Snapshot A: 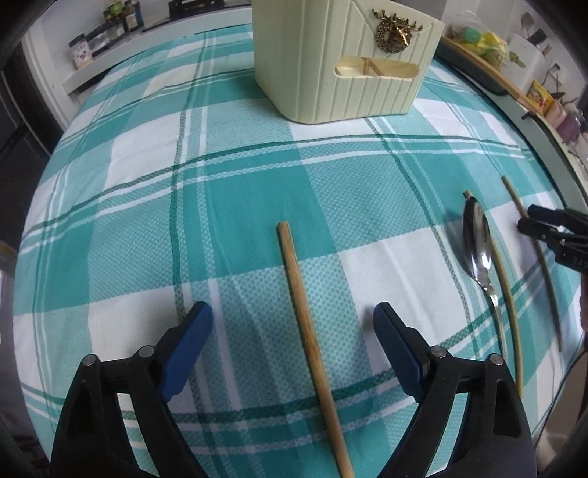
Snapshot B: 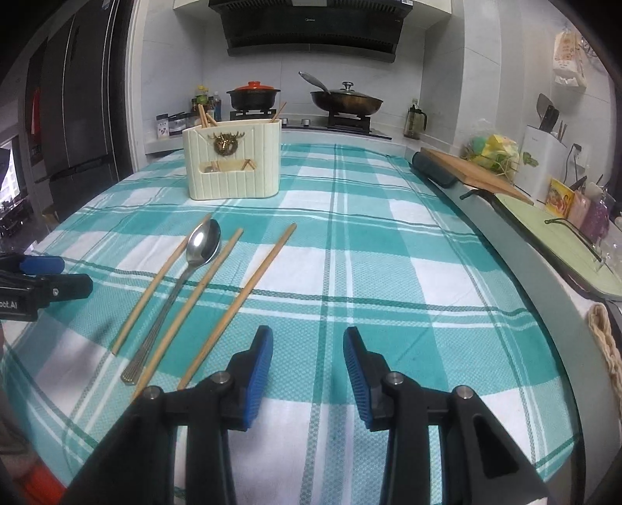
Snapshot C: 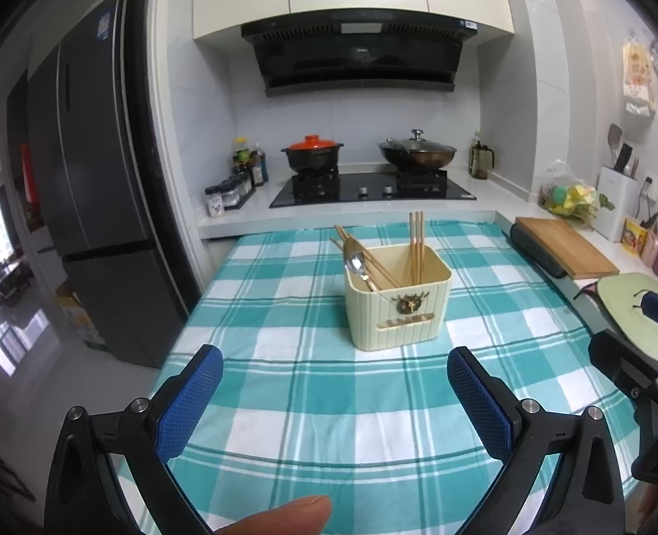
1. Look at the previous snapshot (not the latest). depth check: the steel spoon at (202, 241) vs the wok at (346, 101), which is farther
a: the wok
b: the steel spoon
a
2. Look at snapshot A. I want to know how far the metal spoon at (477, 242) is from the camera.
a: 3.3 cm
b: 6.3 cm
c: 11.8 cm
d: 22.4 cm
c
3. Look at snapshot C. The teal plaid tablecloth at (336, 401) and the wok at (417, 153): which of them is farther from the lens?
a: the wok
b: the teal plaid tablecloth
a
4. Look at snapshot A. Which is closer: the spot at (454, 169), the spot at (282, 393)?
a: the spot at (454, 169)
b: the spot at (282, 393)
b
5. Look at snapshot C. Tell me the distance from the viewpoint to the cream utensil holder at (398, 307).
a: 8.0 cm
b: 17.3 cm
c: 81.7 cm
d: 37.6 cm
d
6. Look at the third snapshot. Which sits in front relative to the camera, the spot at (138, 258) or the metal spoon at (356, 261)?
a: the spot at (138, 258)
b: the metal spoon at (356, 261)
b
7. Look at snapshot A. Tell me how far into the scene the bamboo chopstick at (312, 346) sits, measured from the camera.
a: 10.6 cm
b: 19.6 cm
a
